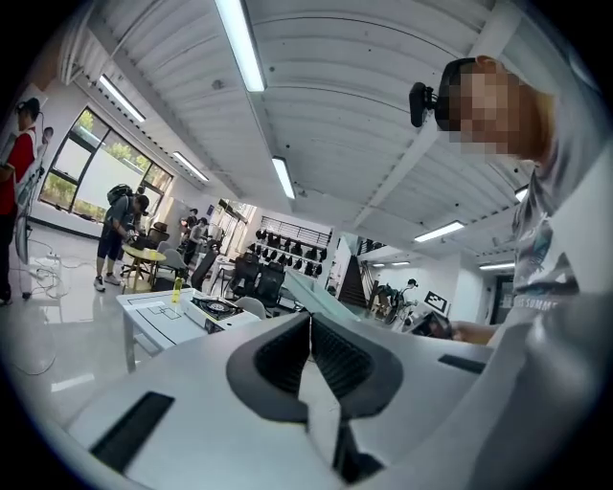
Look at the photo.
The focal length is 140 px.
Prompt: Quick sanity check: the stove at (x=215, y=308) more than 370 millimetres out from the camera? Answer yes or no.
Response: yes

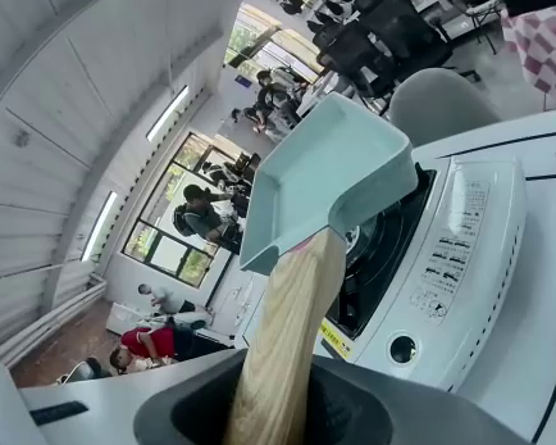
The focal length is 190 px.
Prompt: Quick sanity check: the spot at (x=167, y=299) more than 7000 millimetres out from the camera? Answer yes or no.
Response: no

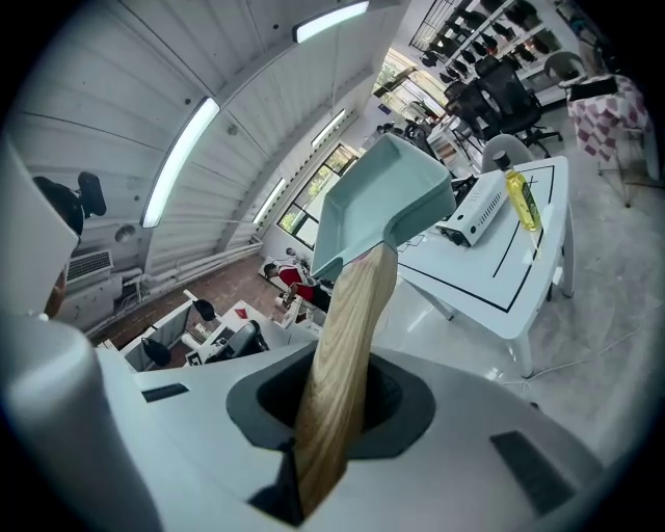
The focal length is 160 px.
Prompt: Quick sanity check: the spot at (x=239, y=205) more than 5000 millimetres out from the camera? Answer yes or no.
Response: no

